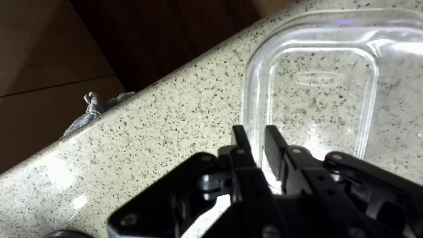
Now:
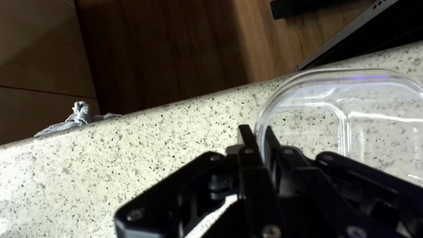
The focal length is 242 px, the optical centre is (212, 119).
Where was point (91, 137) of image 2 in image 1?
[101, 129]
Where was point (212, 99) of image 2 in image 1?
[195, 66]
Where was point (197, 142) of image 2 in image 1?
[193, 112]
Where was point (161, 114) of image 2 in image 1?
[152, 94]
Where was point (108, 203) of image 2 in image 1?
[136, 180]
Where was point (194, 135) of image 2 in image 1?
[188, 105]
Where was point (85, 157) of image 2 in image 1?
[104, 148]
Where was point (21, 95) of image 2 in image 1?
[47, 94]
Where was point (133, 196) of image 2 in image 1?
[153, 171]
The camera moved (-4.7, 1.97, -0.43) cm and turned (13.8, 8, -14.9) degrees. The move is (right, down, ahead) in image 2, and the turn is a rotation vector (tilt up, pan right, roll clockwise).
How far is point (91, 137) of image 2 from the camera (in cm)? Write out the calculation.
Same point in image 1: (101, 129)
Lens distortion: small
Corrected for the turn = (101, 129) rotated by (-13.8, -8, 14.9) degrees = (47, 154)
Parallax in x = 47 - 91 = -44 px
Pixels from centre = 47 - 212 = -165 px
Depth = (focal length * move right - pixels from centre * move ahead) / parallax = (242 * (-4.7) - (-165) * (-0.43)) / (-44) = (-1137.4 - 70.95) / (-44) = -1208.35 / (-44) = 27.5 cm
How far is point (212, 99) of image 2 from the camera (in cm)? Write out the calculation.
Same point in image 1: (195, 66)
Lens distortion: small
Corrected for the turn = (195, 66) rotated by (-13.8, -8, 14.9) degrees = (168, 117)
Parallax in x = 168 - 212 = -44 px
Pixels from centre = 168 - 212 = -44 px
Depth = (focal length * move right - pixels from centre * move ahead) / parallax = (242 * (-4.7) - (-44) * (-0.43)) / (-44) = (-1137.4 - 18.92) / (-44) = -1156.32 / (-44) = 26.3 cm
